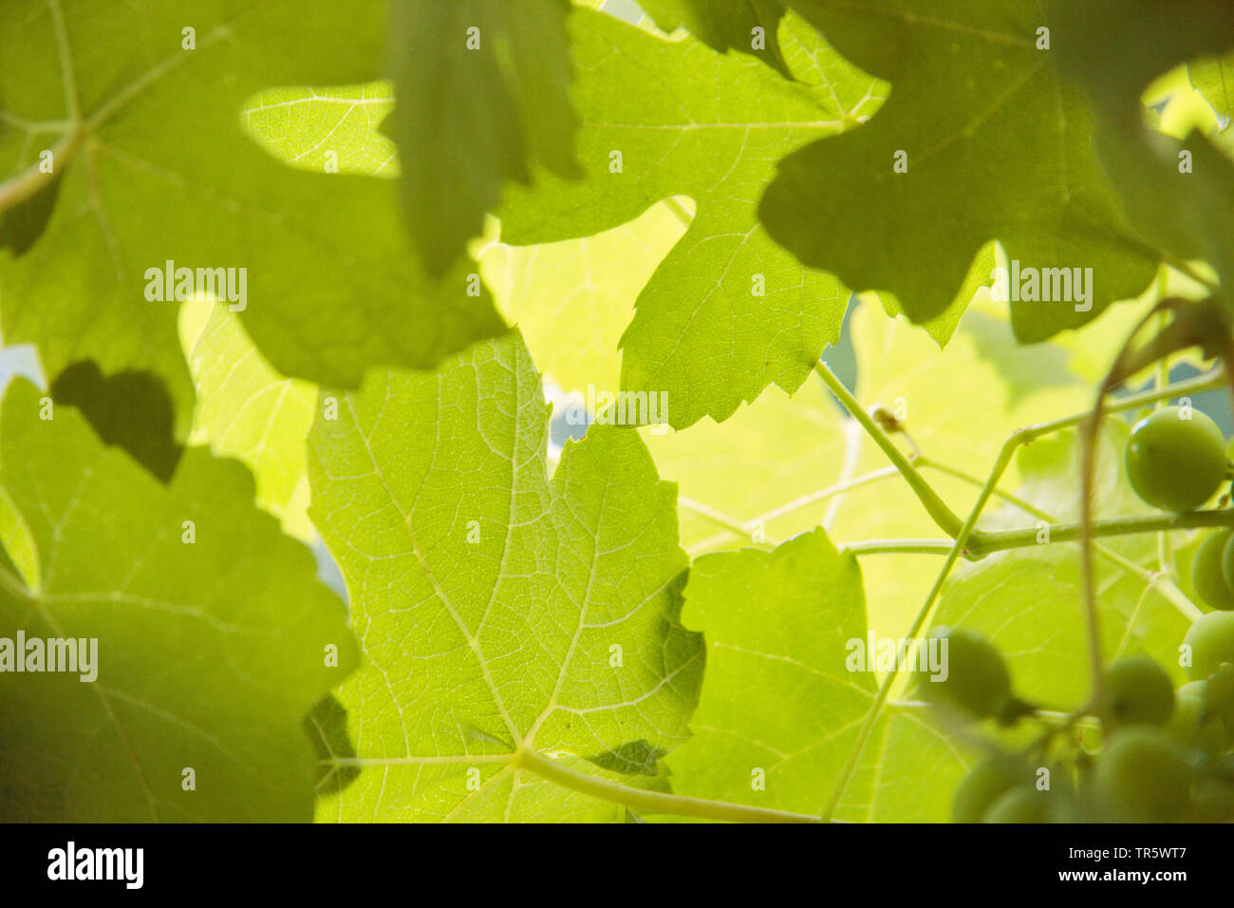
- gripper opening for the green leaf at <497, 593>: 6.7 cm
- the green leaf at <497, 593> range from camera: 20.0 cm
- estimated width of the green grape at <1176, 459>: 1.4 cm
